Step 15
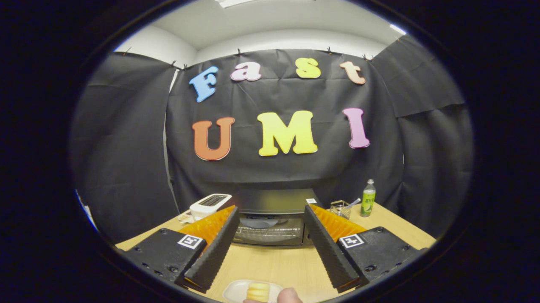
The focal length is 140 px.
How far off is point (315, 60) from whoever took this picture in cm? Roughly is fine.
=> 89
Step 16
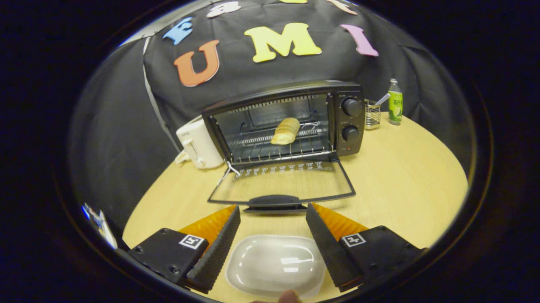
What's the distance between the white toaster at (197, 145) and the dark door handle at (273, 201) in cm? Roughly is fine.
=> 26
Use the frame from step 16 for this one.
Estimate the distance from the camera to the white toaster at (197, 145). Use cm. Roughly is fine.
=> 33
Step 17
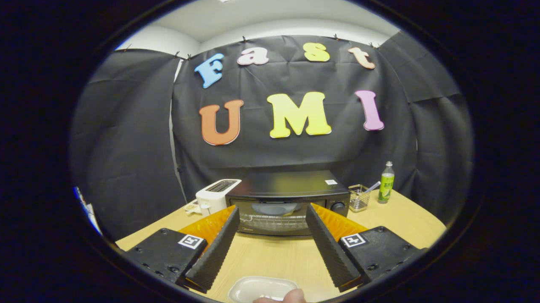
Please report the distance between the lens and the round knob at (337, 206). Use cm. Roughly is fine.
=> 27
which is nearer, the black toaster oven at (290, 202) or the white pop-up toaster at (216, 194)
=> black toaster oven
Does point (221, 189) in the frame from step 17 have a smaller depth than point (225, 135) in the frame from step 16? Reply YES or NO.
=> NO.
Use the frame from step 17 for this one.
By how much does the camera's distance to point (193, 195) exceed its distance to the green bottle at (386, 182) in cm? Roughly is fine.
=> 46
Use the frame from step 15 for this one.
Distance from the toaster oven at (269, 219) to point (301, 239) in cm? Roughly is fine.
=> 14
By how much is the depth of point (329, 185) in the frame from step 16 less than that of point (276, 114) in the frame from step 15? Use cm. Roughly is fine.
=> 61
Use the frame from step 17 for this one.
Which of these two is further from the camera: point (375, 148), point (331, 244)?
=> point (375, 148)
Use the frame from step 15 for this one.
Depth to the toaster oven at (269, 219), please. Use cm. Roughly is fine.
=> 33
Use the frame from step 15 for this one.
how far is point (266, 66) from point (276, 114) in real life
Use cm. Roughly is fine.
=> 52
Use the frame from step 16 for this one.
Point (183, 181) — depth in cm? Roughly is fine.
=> 35
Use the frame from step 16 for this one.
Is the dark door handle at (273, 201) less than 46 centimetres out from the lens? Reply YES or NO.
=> YES.
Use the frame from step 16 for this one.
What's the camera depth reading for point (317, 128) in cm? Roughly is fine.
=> 36
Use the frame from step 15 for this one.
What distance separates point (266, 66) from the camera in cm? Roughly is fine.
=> 91
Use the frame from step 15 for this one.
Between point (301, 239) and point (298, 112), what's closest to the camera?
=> point (301, 239)
